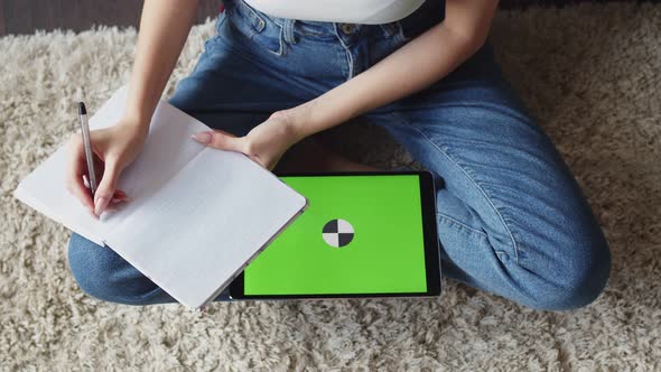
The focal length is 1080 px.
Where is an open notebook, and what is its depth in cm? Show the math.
Position in the image: (175, 205)
Endpoints: (29, 174), (280, 230)
Apparent size = √((280 − 29)² + (230 − 174)²) = 257 px
Physical size ≈ 28.6 cm
Depth = focal length × physical size ÷ apparent size = 1080 × 28.6 ÷ 257 = 120.2 cm
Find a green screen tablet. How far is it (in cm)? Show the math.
Position in the image: (351, 241)
Endpoints: (232, 284), (434, 214)
Apparent size = √((434 − 232)² + (284 − 214)²) = 214 px
Physical size ≈ 25.6 cm
Depth = focal length × physical size ÷ apparent size = 1080 × 25.6 ÷ 214 = 129.2 cm
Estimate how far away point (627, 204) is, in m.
1.518
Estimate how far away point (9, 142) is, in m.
1.563
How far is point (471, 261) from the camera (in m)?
1.332
